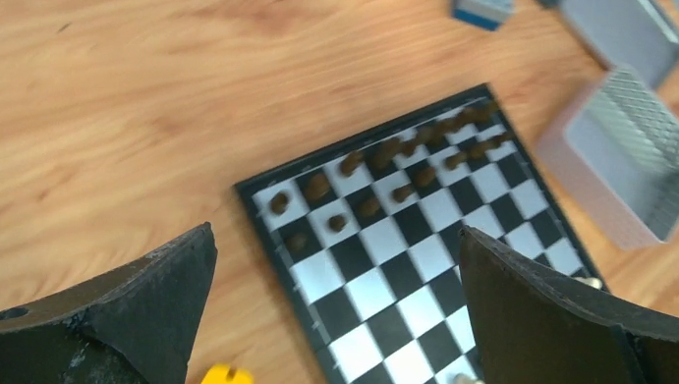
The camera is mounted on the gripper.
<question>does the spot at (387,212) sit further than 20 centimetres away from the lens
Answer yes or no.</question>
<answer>yes</answer>
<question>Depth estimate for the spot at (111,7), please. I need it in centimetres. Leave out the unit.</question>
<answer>40.3</answer>
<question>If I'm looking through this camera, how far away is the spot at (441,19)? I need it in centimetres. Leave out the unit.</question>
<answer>52.4</answer>
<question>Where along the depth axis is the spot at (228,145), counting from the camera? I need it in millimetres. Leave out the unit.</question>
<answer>401</answer>
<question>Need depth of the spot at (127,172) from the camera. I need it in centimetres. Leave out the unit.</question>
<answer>36.8</answer>
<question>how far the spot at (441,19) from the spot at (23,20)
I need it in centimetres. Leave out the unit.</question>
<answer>44.2</answer>
